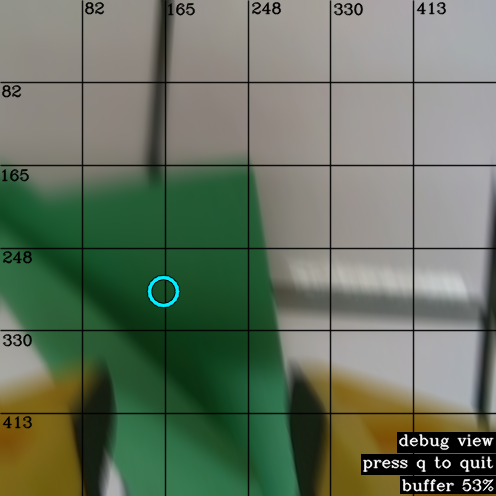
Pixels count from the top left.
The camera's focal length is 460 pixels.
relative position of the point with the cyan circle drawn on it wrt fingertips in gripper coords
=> left 1 centimetre, up 1 centimetre, forward 3 centimetres
